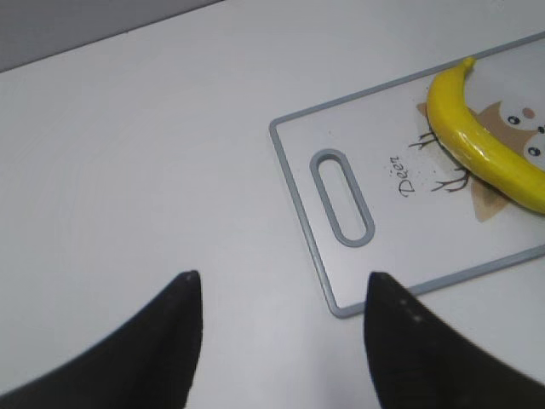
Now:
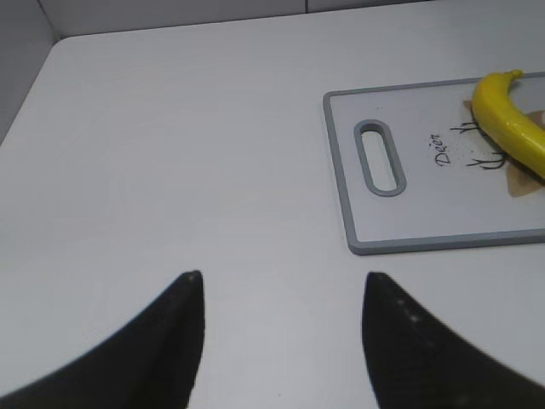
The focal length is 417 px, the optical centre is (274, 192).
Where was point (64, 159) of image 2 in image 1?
[10, 266]
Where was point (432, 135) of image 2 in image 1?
[391, 159]
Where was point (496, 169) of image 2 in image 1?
[460, 189]
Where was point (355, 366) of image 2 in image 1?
out of view
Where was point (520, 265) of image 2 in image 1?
[495, 299]
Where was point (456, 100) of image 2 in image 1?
[410, 106]
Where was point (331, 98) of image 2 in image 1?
[277, 127]
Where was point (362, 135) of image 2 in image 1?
[319, 169]
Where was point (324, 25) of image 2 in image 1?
[250, 17]
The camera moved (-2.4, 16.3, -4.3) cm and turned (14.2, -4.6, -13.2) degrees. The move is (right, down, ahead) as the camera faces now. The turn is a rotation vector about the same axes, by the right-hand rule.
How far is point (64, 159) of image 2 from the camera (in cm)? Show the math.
In image 1: (10, 266)
Lens distortion: small
With the camera's turn undone = (10, 266) rotated by (-14.2, 4.6, 13.2) degrees = (19, 311)
Parallax in y = 311 − 159 = 152 px
Pixels from centre = 311 − 192 = 119 px
Depth = (focal length × move down − pixels from centre × move ahead) ÷ parallax = (417 × 16.3 − 119 × (-4.3)) ÷ 152 = (6797.1 − (-511.7)) ÷ 152 = 7308.8 ÷ 152 = 48.1 cm
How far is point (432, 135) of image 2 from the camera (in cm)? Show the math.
In image 1: (391, 159)
Lens distortion: small
With the camera's turn undone = (391, 159) rotated by (-14.2, 4.6, 13.2) degrees = (423, 296)
Parallax in y = 296 − 135 = 161 px
Pixels from centre = 296 − 192 = 104 px
Depth = (focal length × move down − pixels from centre × move ahead) ÷ parallax = (417 × 16.3 − 104 × (-4.3)) ÷ 161 = (6797.1 − (-447.2)) ÷ 161 = 7244.3 ÷ 161 = 45.0 cm
